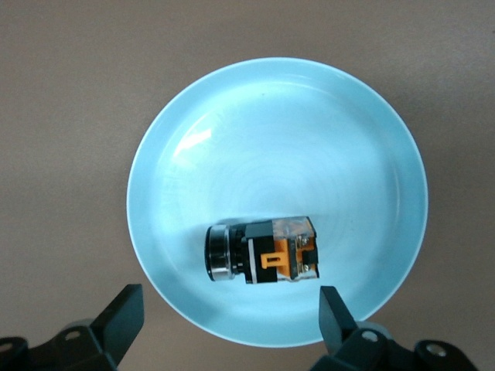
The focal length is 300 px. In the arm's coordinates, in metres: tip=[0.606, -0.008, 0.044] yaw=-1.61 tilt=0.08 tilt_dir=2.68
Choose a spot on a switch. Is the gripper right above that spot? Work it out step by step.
Switch: at (263, 252)
Going straight down, the gripper lands at: (234, 284)
Offset right in the image ≈ 0.018 m
Offset up in the image ≈ 0.023 m
Image right, in the arm's axes = (cos(yaw), sin(yaw)) = (cos(-1.61), sin(-1.61)) = (-0.039, -0.999)
Image up, in the arm's axes = (-sin(yaw), cos(yaw)) = (0.999, -0.039)
Move = offset right × image right + offset up × image up = 0.018 × (-0.039, -0.999) + 0.023 × (0.999, -0.039) = (0.022, -0.019) m
Target = tip + move = (0.606, -0.008) + (0.022, -0.019) = (0.628, -0.027) m
Distance to move = √(0.022² + (-0.019)²) = 0.029 m
Lined up (within 0.02 m)? 0.029 ≥ 0.02, so no
